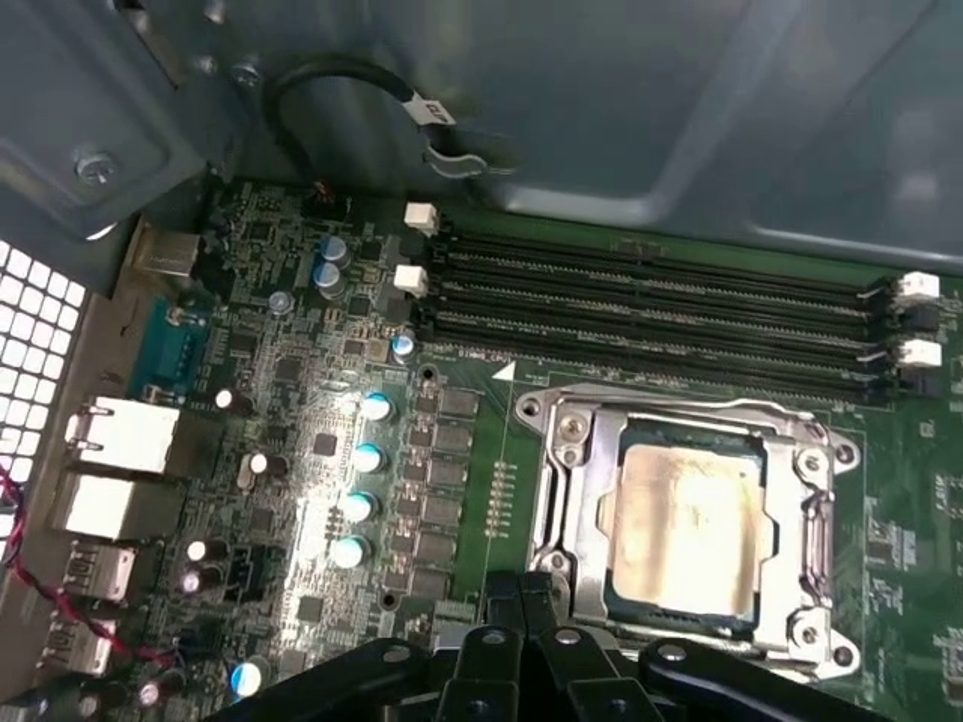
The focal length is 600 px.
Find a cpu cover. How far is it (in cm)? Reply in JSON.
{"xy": [820, 528], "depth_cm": 16.5}
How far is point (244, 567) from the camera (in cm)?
16.1
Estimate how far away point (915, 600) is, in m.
0.167
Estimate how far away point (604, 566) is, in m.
0.162
